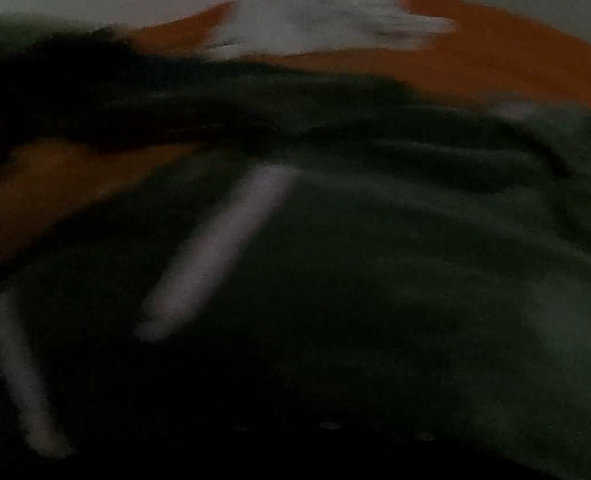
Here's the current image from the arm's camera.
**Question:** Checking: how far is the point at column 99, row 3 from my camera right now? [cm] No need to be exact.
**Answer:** 66 cm.

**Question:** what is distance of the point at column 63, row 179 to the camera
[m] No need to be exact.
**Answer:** 0.29 m.

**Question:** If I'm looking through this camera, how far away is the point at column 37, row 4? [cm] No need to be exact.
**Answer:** 59 cm.

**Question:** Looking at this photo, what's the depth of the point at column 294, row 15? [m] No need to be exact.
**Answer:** 0.55 m.

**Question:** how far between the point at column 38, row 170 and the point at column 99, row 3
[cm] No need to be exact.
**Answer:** 55 cm.

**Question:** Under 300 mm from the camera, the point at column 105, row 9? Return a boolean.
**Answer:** False

